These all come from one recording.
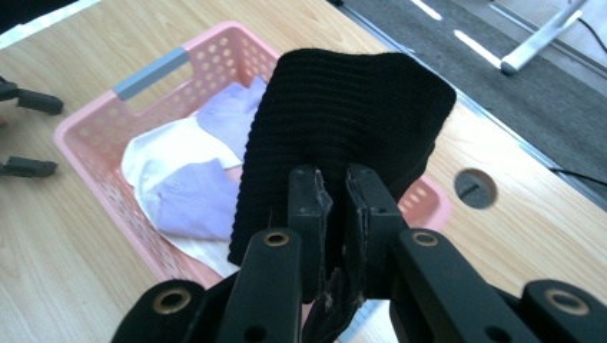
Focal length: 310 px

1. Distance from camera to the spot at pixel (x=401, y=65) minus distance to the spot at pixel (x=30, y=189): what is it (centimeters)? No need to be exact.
-22
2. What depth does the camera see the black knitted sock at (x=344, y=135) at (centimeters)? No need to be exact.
11
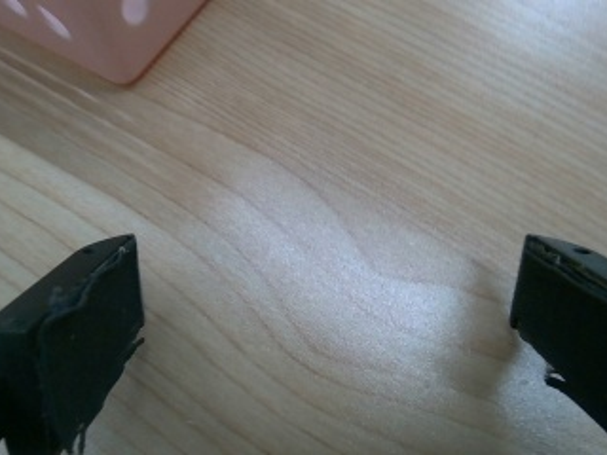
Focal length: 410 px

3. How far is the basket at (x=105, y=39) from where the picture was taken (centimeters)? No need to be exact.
10
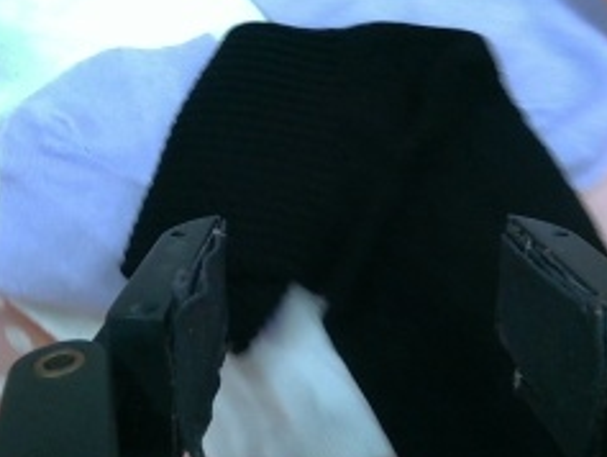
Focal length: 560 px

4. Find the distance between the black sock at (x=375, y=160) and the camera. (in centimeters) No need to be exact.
15
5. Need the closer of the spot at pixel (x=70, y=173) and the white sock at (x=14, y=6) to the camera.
spot at pixel (x=70, y=173)
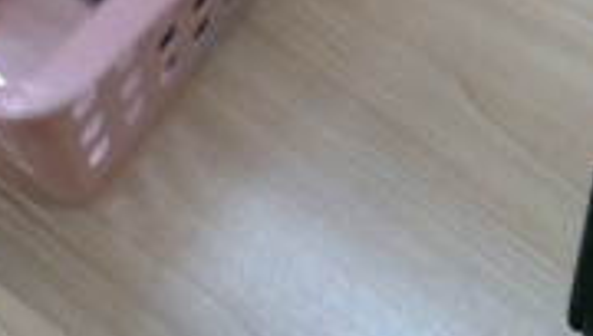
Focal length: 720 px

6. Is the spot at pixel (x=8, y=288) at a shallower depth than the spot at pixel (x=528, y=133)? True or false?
True
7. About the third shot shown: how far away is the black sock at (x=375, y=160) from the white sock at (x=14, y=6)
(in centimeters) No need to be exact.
13
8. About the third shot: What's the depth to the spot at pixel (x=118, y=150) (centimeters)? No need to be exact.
16
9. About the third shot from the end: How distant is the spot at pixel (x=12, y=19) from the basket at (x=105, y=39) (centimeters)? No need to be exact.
4
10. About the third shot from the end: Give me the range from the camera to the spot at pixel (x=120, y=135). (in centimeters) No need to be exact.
12
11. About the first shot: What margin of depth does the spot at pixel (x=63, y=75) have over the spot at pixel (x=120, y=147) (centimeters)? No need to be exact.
6
